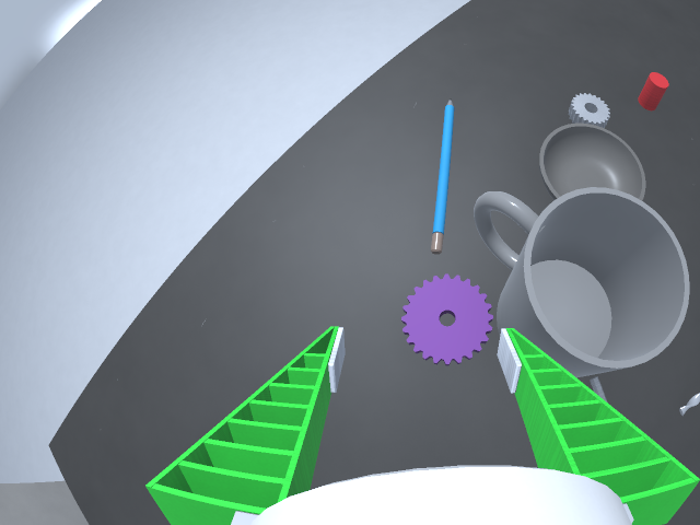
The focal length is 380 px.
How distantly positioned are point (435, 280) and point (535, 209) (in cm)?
9.1

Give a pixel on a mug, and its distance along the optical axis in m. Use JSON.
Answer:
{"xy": [590, 278], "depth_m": 0.218}

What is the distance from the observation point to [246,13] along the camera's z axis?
169.7cm

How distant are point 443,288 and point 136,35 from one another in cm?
279.5

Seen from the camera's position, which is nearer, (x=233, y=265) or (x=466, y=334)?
(x=466, y=334)

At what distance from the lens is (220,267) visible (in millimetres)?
293

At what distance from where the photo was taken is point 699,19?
0.27 m

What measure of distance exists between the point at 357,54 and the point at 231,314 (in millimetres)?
1385

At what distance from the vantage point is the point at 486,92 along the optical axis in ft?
0.96

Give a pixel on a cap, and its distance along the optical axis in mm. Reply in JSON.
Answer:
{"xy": [653, 91], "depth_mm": 229}

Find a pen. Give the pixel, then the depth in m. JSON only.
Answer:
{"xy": [443, 181], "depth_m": 0.263}

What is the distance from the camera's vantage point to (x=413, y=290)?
250 millimetres

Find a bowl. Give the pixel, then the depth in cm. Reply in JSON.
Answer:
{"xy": [588, 162], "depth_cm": 24.4}

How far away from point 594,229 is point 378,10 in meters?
1.68

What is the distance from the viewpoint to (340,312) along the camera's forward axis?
0.26m

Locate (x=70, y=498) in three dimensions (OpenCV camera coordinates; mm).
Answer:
(-358, 291, 330)

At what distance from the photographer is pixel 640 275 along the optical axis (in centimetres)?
16.5

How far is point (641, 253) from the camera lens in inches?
6.23

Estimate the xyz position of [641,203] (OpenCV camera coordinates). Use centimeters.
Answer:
(13.3, -2.7, 13.9)

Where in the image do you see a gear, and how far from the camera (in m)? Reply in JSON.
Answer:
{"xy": [440, 304], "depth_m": 0.232}

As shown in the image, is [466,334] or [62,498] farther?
[62,498]
